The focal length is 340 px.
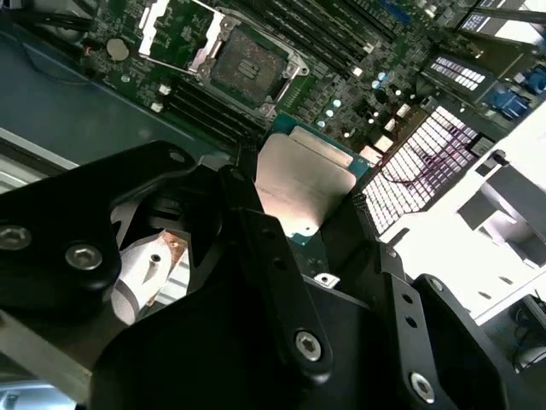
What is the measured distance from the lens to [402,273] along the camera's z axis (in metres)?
0.109

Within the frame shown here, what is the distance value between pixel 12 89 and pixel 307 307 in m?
0.402

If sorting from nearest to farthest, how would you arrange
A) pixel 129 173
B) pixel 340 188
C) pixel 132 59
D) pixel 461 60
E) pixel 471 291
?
1. pixel 129 173
2. pixel 340 188
3. pixel 461 60
4. pixel 132 59
5. pixel 471 291

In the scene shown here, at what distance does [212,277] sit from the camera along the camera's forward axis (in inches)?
3.57

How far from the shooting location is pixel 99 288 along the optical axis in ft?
0.198

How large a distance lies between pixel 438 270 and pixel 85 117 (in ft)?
1.648

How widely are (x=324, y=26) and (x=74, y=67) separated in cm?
24.9

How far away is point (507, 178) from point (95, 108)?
17.75 inches

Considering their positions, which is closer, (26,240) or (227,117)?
(26,240)

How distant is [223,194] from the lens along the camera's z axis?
3.86 inches

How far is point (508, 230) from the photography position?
45.0 cm

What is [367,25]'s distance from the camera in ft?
1.011

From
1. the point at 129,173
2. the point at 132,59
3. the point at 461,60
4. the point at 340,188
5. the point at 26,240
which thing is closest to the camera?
the point at 26,240

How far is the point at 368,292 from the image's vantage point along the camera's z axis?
10.1 centimetres

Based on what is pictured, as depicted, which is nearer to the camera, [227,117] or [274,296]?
[274,296]

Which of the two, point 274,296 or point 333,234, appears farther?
point 333,234

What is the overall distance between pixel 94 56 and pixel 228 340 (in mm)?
349

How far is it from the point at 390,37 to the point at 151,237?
305 millimetres

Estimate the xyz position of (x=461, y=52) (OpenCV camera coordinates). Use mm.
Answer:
(154, -122, 270)

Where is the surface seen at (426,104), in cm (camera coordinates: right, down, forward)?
(14.8, -9.4, 32.0)

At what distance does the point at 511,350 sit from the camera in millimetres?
2001

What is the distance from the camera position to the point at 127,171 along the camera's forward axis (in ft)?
0.294

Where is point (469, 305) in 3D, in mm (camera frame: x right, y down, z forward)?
(320, 165, 542)
